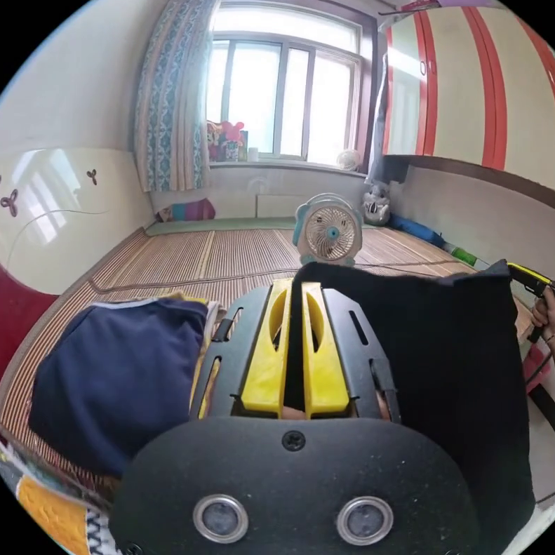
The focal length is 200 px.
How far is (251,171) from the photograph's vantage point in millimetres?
1711

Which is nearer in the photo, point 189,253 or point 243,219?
point 189,253

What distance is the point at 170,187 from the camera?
1519 mm

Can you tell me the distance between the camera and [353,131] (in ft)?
6.30

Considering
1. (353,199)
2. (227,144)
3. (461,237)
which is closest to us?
(461,237)

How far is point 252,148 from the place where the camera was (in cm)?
164.8

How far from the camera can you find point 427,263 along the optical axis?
42.65 inches

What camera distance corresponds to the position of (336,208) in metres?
0.86

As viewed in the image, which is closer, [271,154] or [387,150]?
[387,150]

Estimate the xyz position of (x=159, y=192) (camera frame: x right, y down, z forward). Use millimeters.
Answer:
(-1101, -791, 1573)

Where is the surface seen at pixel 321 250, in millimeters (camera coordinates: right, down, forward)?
(204, -126, 897)

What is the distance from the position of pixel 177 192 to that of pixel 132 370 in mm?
1808

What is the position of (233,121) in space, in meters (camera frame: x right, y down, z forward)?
(-0.481, -1.602, 1.661)

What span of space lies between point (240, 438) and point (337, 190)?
2233 millimetres

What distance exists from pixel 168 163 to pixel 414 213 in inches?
97.93

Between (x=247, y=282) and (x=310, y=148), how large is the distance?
2.00 m

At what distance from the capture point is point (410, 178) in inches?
67.70

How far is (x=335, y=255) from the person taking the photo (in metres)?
0.91

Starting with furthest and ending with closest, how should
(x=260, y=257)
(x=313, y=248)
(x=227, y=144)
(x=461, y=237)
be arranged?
(x=227, y=144) → (x=461, y=237) → (x=260, y=257) → (x=313, y=248)

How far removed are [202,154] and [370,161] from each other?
1.59 metres

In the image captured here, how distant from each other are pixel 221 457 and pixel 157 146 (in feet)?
6.68

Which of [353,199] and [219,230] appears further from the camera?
[353,199]

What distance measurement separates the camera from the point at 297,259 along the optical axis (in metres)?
1.04
